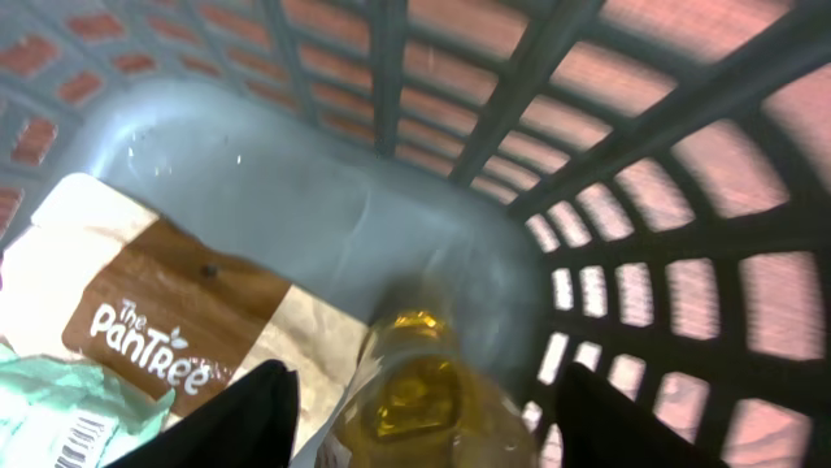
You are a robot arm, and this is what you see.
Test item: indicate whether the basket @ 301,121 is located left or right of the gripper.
left

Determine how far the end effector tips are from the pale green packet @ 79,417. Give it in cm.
13.2

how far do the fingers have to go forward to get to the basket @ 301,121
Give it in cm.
12.3

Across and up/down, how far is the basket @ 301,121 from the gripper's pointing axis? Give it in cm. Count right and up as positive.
(-5.1, 3.4)

